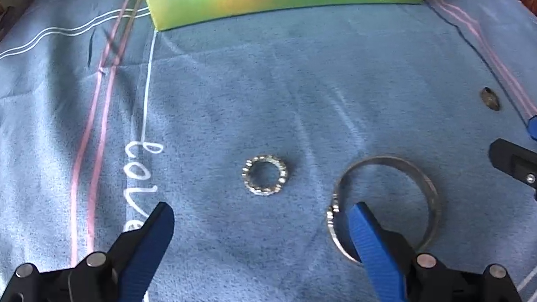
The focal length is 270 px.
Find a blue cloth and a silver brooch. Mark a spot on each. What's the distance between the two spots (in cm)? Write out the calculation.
Blue cloth: pixel (53, 150), depth ~ 15.4 cm
Silver brooch: pixel (261, 190), depth ~ 13.4 cm
Gap across the image ~ 14.8 cm
Depth gap = 15.4 - 13.4 = 2.0 cm
Distance = sqrt(gap across the image**2 + depth gap**2) = sqrt(14.8**2 + 2.0**2) = 14.9 cm
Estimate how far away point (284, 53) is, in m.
0.194
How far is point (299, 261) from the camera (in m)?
0.115
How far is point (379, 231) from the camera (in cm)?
8.8
